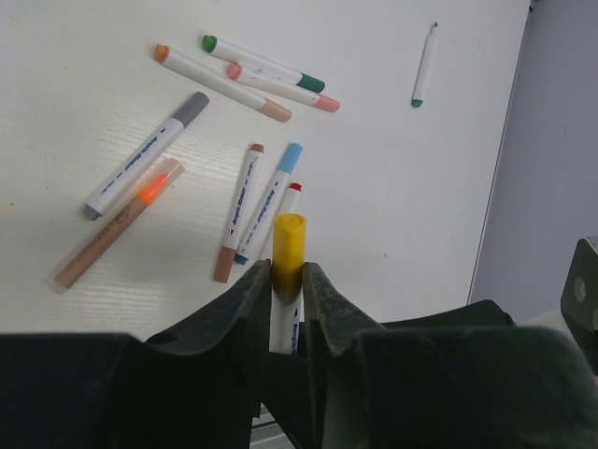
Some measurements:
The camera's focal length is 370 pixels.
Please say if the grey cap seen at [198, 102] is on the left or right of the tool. left
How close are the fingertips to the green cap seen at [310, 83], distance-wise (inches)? 9.6 inches
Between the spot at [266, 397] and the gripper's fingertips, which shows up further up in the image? the gripper's fingertips
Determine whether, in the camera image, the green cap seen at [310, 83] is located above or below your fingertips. above
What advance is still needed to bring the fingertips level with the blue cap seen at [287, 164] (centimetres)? 17.9 centimetres
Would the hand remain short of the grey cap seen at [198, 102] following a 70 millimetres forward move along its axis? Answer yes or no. yes
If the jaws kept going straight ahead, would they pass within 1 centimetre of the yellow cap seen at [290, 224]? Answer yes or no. no
